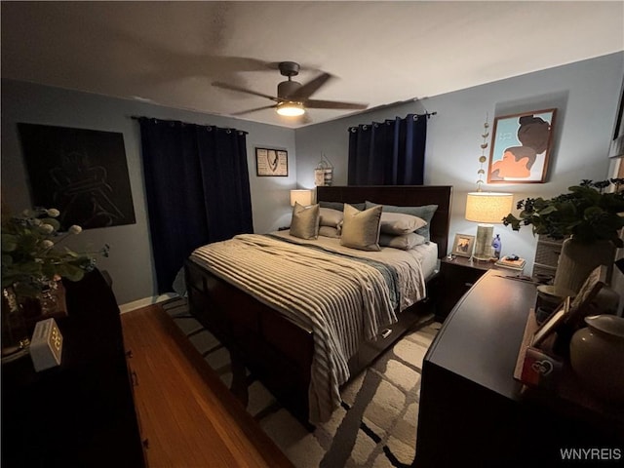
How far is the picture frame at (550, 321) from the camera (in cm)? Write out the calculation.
Edge pixels: (571, 302), (531, 346)
True size ~ 17.4 cm
Apparent size = sqrt((571 - 531)**2 + (346 - 302)**2) = 59 px
Focal length ~ 250 px
Distance from the camera = focal length * true size / apparent size = 250 * 17.4 / 59 = 73.7 cm
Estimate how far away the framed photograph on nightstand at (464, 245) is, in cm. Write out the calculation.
Edge pixels: (466, 234), (461, 256)
True size ~ 23.8 cm
Apparent size = sqrt((466 - 461)**2 + (256 - 234)**2) = 23 px
Distance from the camera = focal length * true size / apparent size = 250 * 23.8 / 23 = 258.7 cm
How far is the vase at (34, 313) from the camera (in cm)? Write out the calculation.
Edge pixels: (3, 291), (3, 362)
True size ~ 22.8 cm
Apparent size = 362 - 291 = 71 px
Distance from the camera = focal length * true size / apparent size = 250 * 22.8 / 71 = 80.3 cm
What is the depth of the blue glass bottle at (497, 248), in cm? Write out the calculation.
Edge pixels: (495, 234), (497, 259)
True size ~ 24.4 cm
Apparent size = sqrt((497 - 495)**2 + (259 - 234)**2) = 25 px
Distance from the camera = focal length * true size / apparent size = 250 * 24.4 / 25 = 244.0 cm
